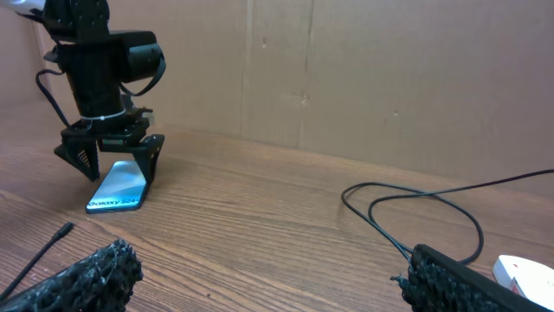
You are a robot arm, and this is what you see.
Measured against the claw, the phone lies left.
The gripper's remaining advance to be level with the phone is 298 millimeters.
